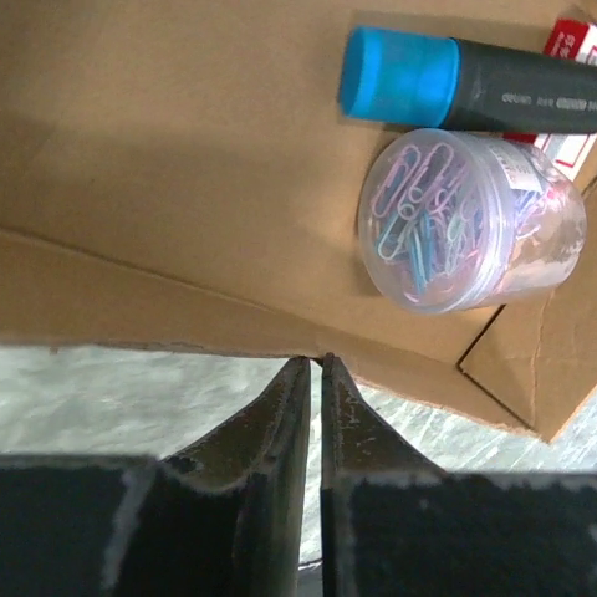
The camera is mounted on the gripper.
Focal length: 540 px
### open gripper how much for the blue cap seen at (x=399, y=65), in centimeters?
3 centimeters

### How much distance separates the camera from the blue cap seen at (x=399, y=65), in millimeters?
155 millimeters

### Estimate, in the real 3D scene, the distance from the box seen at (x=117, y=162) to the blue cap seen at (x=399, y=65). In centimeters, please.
8 centimeters

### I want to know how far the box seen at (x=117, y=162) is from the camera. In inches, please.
6 inches

